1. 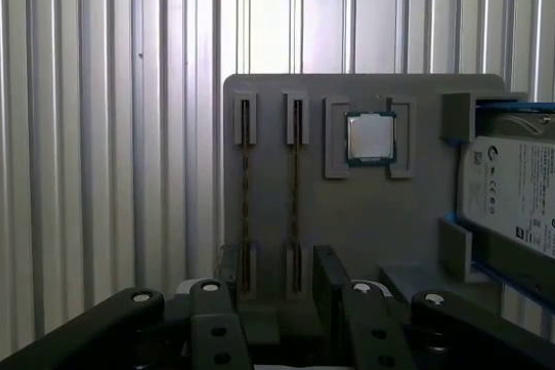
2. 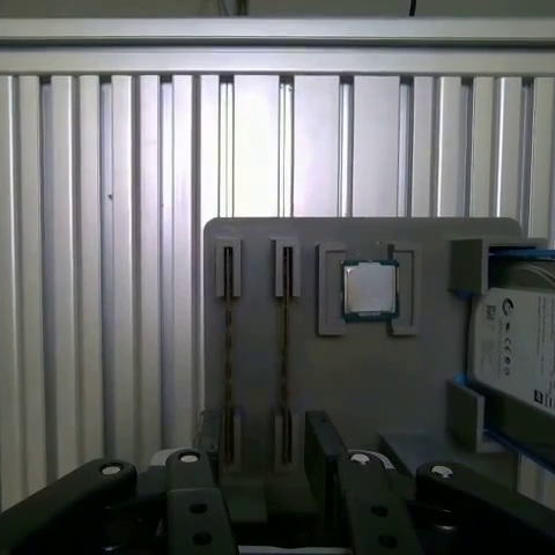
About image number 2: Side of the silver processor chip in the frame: right.
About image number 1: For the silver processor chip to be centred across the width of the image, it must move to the left.
